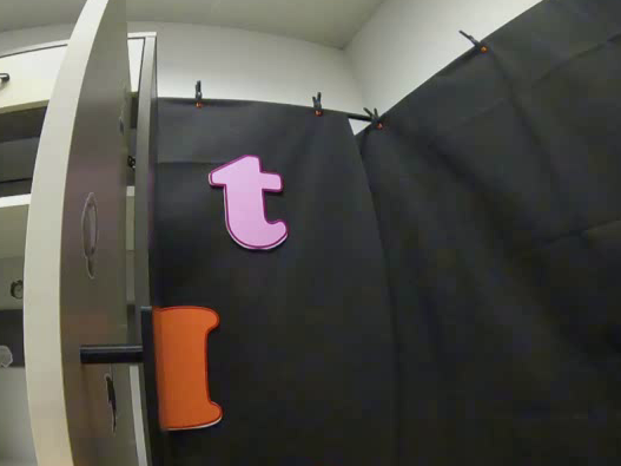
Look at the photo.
range to pixel (183, 330) (cm): 58.1
range to pixel (237, 408) (cm): 56.1
range to pixel (306, 122) (cm): 83.8
range to pixel (286, 336) (cm): 63.6
range to pixel (180, 196) (cm): 65.6
range to pixel (236, 78) (cm): 115.1
pixel (418, 420) distance from viewpoint (cm): 61.7
